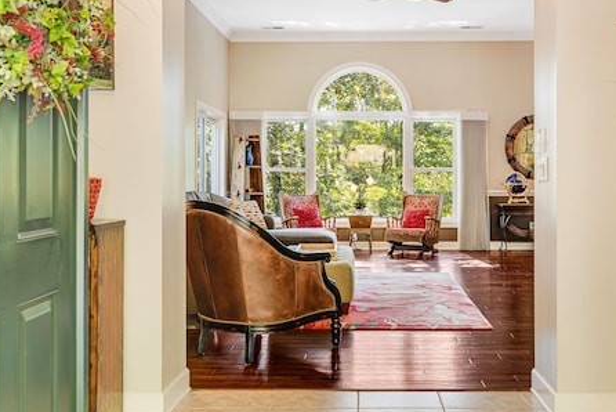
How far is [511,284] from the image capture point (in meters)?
6.82

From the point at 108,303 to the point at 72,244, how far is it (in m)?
1.19

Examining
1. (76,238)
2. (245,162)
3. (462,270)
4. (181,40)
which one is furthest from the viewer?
(245,162)

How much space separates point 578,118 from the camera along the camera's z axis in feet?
9.61

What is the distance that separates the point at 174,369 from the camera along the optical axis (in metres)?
3.31

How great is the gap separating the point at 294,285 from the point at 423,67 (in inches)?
267

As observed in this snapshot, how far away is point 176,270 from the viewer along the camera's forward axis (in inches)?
132

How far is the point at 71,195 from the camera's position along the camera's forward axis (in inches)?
72.8

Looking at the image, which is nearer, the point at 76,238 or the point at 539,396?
the point at 76,238

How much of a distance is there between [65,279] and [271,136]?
859 cm

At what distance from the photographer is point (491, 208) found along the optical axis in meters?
9.98

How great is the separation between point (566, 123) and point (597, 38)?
451 millimetres

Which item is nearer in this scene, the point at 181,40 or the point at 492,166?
the point at 181,40

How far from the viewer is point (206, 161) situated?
29.4 ft

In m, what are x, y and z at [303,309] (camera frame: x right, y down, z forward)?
(-0.03, 0.68, 4.10)

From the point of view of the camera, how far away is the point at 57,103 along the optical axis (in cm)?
152

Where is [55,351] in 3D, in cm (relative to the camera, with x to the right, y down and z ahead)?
(-69, 40, 177)

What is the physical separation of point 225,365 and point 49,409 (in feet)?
7.62

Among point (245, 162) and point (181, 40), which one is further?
point (245, 162)

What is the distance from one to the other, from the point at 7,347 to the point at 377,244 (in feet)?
29.0

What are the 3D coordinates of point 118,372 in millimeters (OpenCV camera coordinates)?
(-914, 806, 3063)

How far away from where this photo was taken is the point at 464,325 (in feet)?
16.0

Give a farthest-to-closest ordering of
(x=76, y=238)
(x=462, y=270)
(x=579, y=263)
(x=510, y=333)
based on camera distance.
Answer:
(x=462, y=270) → (x=510, y=333) → (x=579, y=263) → (x=76, y=238)
